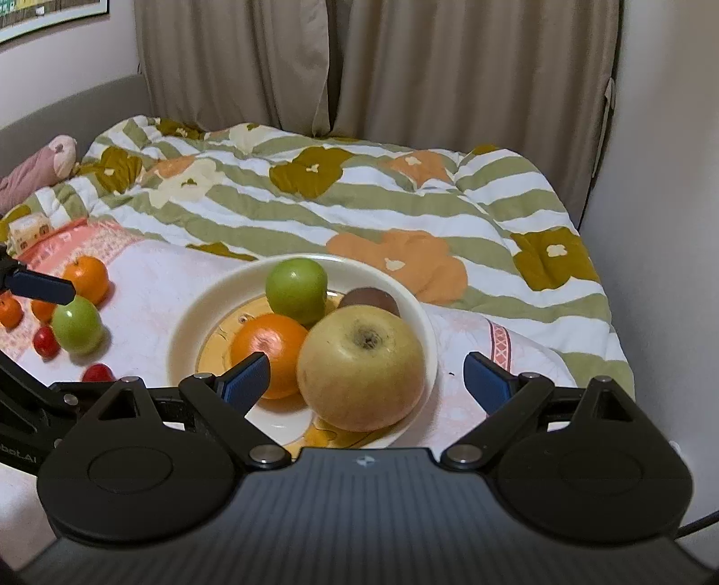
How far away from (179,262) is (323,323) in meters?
0.25

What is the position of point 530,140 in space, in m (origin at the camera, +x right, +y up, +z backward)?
(0.639, 0.531, -1.096)

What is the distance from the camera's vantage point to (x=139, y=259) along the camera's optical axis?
13.71 inches

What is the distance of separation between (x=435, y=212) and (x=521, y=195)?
296mm

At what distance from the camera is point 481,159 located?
3.177 ft

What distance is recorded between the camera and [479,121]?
43.75 inches

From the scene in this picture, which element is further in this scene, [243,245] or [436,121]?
[436,121]

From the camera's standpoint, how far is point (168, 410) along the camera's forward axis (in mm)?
78

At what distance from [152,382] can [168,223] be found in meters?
0.69

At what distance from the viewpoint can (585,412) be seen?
0.06 m

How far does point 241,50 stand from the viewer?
109.0 centimetres

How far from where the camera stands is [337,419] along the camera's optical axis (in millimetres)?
167

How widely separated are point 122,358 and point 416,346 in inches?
10.05

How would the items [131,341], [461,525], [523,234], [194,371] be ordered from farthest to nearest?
[523,234], [131,341], [194,371], [461,525]

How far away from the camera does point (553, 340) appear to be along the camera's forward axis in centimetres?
45.8

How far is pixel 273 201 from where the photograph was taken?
82.7 cm

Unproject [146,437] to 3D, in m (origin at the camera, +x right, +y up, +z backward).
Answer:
(-0.045, -0.033, -0.053)

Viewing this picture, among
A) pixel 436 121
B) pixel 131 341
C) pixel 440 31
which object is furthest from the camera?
pixel 436 121

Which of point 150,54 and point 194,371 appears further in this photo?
point 150,54

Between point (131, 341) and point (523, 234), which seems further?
point (523, 234)

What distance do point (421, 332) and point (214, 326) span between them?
172 millimetres

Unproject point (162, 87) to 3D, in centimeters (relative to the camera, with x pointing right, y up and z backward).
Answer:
(-105.6, 99.7, -130.4)

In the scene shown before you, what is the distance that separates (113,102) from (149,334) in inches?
61.35
